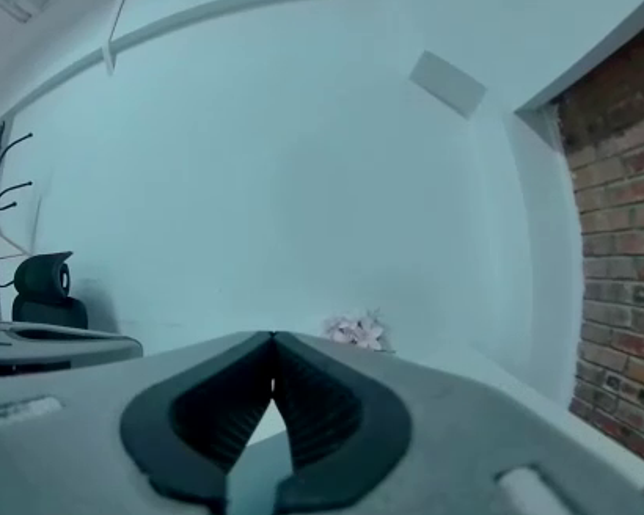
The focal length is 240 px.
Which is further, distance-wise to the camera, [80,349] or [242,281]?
[242,281]

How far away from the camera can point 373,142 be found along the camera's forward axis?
0.716 m

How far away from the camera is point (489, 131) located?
0.637 meters

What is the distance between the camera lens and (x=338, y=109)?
2.332ft

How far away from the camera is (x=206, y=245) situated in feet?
2.331

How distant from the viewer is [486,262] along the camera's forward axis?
73.7cm

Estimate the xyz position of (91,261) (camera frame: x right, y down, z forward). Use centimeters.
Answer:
(-92.0, 6.0, 70.1)

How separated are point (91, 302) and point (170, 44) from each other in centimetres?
123.3

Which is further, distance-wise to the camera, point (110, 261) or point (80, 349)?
point (110, 261)

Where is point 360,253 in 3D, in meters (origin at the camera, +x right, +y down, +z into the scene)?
(0.115, -0.011, 0.722)

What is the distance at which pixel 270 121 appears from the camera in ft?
2.313

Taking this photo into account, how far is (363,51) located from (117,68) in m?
1.216

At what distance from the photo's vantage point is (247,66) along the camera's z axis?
0.695 m

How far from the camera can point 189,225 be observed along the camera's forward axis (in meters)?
0.707

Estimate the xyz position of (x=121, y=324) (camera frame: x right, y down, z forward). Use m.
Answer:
(-0.736, 0.290, 0.710)

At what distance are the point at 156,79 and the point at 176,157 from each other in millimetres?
450

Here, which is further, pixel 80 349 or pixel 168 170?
pixel 168 170

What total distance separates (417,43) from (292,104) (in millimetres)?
473

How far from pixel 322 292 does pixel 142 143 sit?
2.915 ft

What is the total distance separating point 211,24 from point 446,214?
50.20 inches

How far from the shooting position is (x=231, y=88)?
69.7cm
